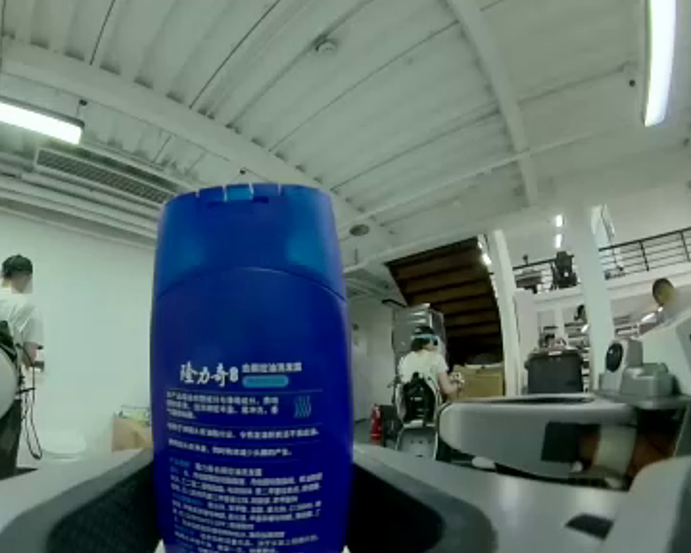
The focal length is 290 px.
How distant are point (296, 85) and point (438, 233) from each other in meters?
2.296

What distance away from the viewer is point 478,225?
10.596 feet

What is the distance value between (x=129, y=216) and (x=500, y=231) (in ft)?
13.411

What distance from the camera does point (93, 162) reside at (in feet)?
5.468

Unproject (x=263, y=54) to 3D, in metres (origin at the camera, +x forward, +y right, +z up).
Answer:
(1.458, -0.381, 1.319)

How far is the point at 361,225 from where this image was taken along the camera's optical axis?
112.88 inches

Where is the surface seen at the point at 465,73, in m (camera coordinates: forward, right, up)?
(1.754, 0.848, 1.291)

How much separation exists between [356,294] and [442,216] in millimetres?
2751

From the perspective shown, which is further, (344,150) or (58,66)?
(344,150)

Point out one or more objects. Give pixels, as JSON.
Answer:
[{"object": "person", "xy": [18, 315]}]

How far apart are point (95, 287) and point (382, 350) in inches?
193.64

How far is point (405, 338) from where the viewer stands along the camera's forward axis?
3688mm

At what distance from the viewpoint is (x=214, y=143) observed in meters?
1.820

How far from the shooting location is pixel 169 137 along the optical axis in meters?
1.858

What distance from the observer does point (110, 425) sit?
191.1 centimetres

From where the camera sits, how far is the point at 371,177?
9.002 ft

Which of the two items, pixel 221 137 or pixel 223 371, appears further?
pixel 221 137

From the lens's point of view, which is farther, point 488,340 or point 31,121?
point 488,340
